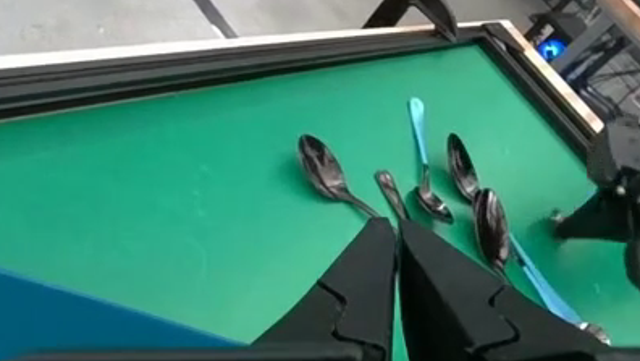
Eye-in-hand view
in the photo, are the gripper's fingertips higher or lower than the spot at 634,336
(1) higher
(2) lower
(1) higher
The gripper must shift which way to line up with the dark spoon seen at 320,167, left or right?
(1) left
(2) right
(1) left
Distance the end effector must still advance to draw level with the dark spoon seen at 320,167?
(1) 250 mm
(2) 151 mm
(1) 250 mm
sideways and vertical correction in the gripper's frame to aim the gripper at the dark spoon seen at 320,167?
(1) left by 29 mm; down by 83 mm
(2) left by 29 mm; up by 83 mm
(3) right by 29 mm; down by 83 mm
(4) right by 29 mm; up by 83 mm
(1) left by 29 mm; down by 83 mm
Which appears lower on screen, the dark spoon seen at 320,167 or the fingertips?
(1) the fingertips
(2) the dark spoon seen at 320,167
(1) the fingertips
